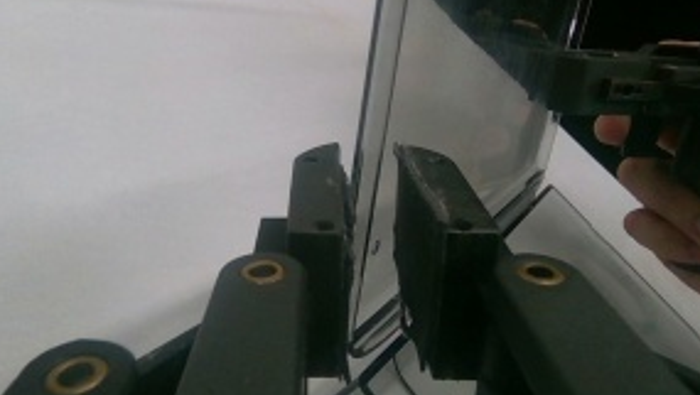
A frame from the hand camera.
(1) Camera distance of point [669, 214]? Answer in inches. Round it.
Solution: Somewhere near 11 in.
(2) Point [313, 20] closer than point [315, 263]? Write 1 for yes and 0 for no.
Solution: 0
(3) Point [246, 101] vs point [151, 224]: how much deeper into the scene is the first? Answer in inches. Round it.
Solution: Something like 3 in.
